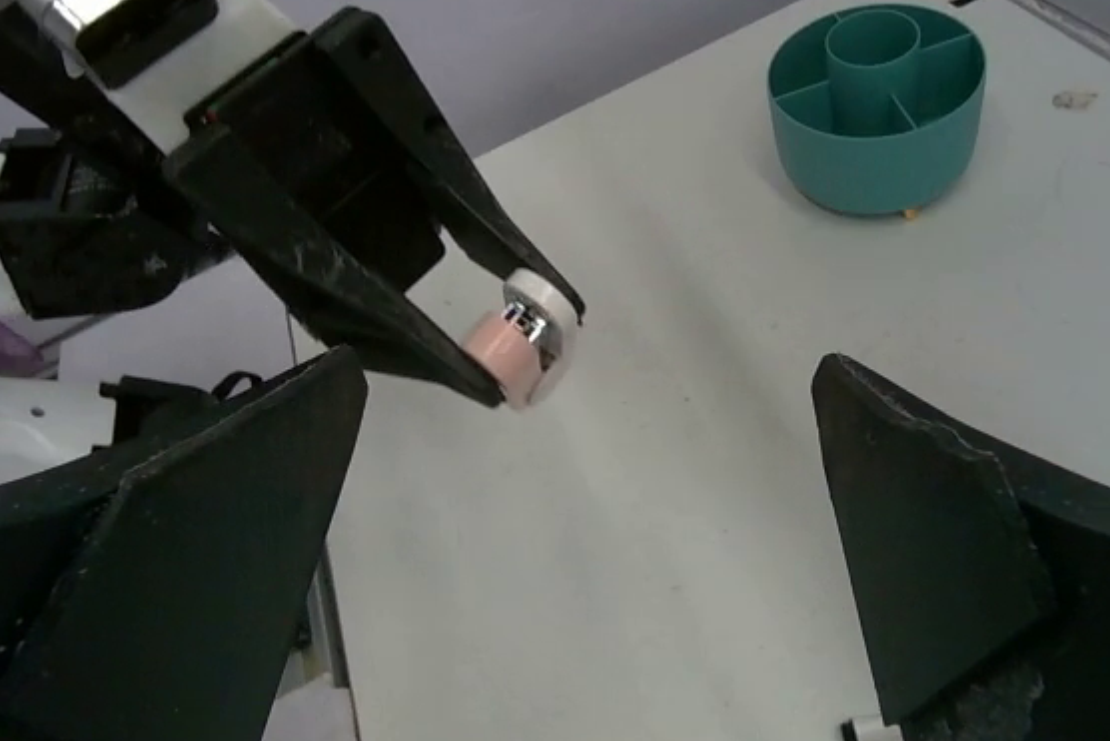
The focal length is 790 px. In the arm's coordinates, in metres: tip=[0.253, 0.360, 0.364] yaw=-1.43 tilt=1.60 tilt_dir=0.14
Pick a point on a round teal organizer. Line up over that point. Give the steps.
Round teal organizer: at (873, 84)
Spot straight below the gripper: (767, 739)
Error right in the image ≈ 0.123 m
Error up in the image ≈ 0.361 m
Image right, in the arm's axes = (cos(yaw), sin(yaw)) = (cos(-1.43), sin(-1.43)) = (0.140, -0.990)
Image up, in the arm's axes = (-sin(yaw), cos(yaw)) = (0.990, 0.140)
Move = error right × image right + error up × image up = 0.123 × (0.140, -0.990) + 0.361 × (0.990, 0.140) = (0.375, -0.071) m
New position = tip + move = (0.253, 0.360) + (0.375, -0.071) = (0.628, 0.289) m
Length of the move = √(0.375² + (-0.071)²) = 0.382 m
Already lined up (within 0.02 m)? 0.382 ≥ 0.02, so no
